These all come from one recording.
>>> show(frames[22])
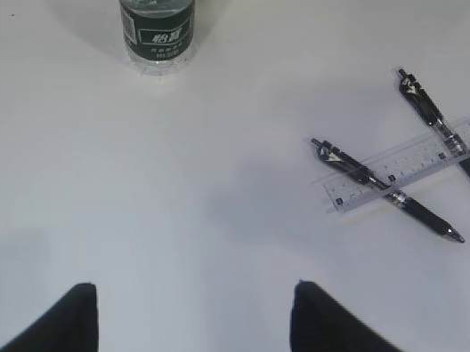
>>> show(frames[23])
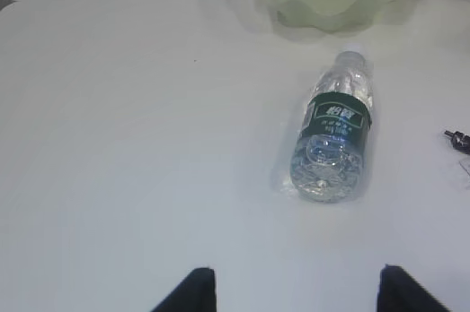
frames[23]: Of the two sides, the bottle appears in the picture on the right.
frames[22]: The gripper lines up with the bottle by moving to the left.
